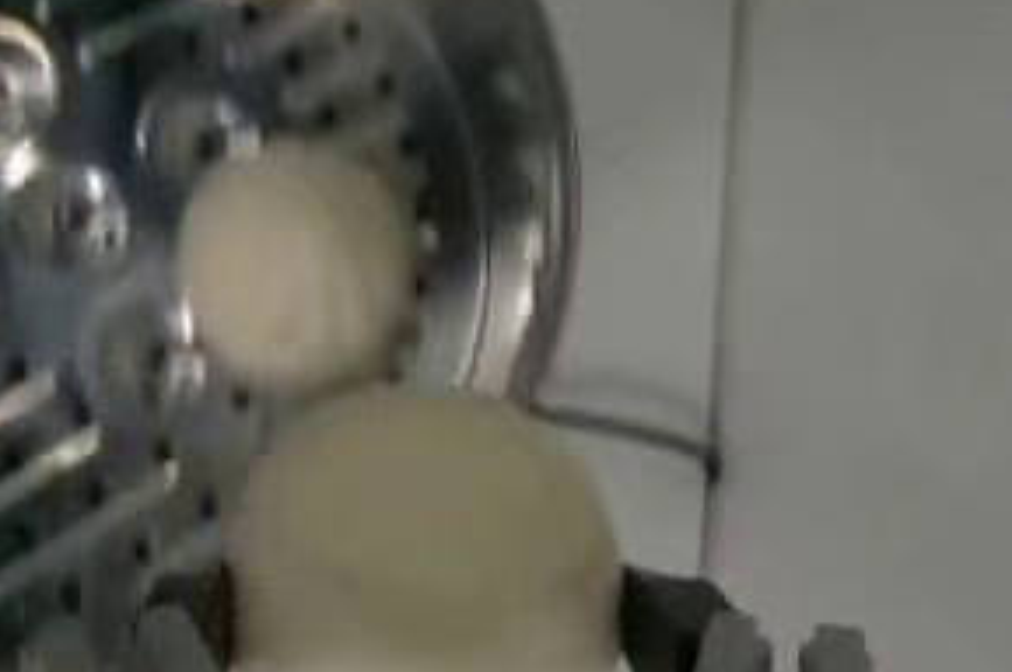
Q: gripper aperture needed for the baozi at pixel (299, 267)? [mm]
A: Close to 73 mm.
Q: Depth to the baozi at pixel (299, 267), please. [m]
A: Approximately 0.351 m.
